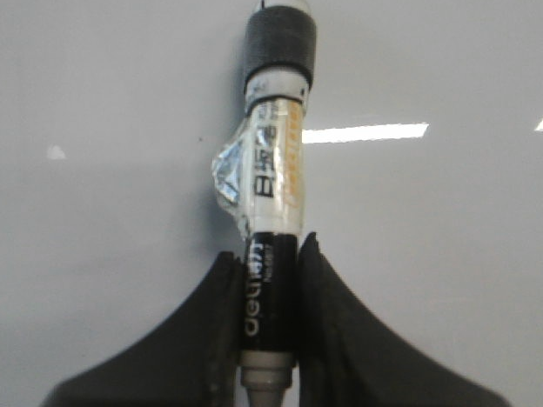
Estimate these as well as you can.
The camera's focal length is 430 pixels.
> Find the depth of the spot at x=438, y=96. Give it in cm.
roughly 15.1 cm
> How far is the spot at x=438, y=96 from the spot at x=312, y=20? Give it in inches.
roughly 2.1 in
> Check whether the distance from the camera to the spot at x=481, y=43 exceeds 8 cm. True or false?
true
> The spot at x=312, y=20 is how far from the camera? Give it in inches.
roughly 5.2 in
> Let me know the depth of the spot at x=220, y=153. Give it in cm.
roughly 12.7 cm
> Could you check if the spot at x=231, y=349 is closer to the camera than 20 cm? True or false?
true
